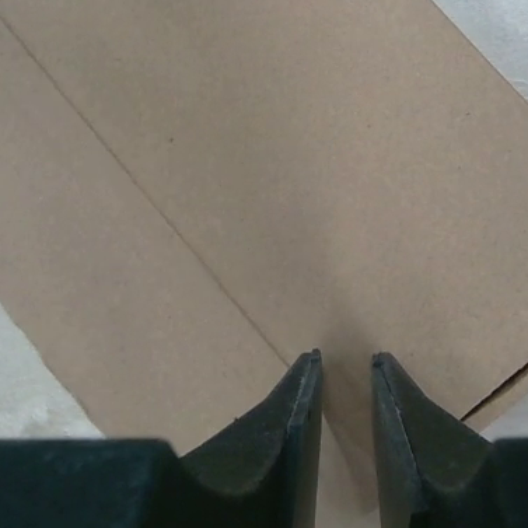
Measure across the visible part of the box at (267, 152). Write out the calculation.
True span ≈ 13.8 cm
Opposite edges: (46, 363), (429, 0)
Span in the image = √((429 - 46)² + (363 - 0)²) = 528 px
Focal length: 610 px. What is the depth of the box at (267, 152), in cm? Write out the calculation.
Distance = focal length · true span / span in the image = 610 · 13.8 / 528 = 15.9 cm
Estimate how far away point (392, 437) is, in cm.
8.9
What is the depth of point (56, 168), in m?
0.162
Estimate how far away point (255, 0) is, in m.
0.156
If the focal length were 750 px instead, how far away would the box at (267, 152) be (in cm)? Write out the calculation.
Distance = focal length · true span / span in the image = 750 · 13.8 / 528 = 19.6 cm
